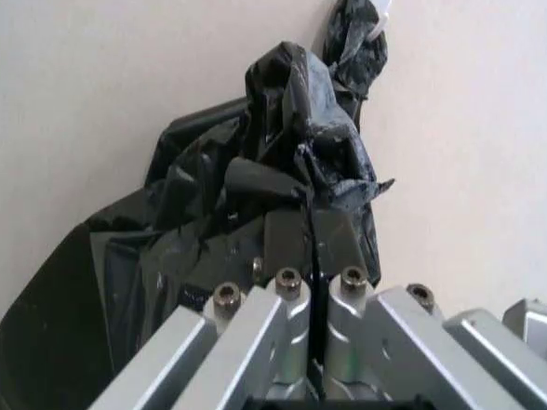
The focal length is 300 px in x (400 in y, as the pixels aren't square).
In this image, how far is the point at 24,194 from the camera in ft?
0.910

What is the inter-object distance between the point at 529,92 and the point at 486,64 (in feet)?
0.399

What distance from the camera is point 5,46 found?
23.1 centimetres

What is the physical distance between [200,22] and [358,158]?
200 millimetres

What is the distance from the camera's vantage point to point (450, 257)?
57.9cm

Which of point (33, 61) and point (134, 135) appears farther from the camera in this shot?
point (134, 135)

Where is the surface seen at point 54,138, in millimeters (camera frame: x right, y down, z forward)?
(-196, -44, 267)

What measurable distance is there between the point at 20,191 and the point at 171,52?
16.9 centimetres

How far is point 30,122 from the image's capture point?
256mm

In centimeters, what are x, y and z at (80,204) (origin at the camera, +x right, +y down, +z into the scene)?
(-19.2, -0.1, 29.8)

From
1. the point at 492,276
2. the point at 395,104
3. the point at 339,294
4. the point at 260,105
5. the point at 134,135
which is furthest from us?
the point at 492,276

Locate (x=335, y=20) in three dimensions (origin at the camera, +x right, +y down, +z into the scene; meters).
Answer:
(0.064, -0.142, 0.306)

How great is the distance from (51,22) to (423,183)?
481 mm

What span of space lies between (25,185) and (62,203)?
3.1cm

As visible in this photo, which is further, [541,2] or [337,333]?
[541,2]

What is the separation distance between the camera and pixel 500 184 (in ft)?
1.771

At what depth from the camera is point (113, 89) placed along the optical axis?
0.269m

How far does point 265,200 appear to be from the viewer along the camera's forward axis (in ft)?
0.444

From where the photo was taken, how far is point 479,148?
482mm

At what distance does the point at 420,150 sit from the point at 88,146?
16.58 inches

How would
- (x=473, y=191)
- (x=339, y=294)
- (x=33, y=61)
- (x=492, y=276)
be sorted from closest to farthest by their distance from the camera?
(x=339, y=294) → (x=33, y=61) → (x=473, y=191) → (x=492, y=276)

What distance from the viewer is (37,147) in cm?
26.6
